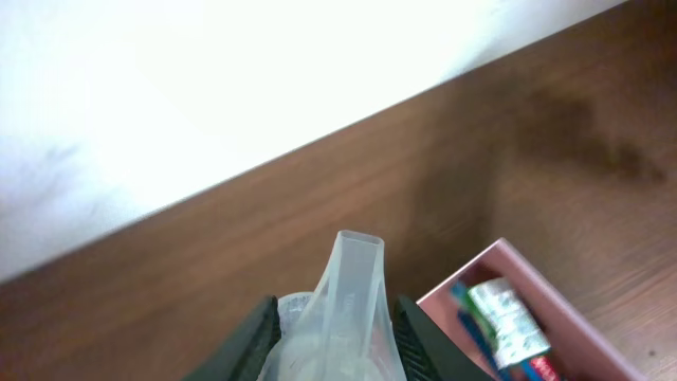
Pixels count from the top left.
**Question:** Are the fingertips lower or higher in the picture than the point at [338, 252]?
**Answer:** Lower.

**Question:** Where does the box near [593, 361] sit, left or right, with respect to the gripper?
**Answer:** Right.

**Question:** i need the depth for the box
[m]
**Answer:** 0.35 m.

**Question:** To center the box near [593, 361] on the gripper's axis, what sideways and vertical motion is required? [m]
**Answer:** Right by 0.27 m, down by 0.24 m.

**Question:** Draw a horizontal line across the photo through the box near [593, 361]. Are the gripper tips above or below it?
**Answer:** Above.

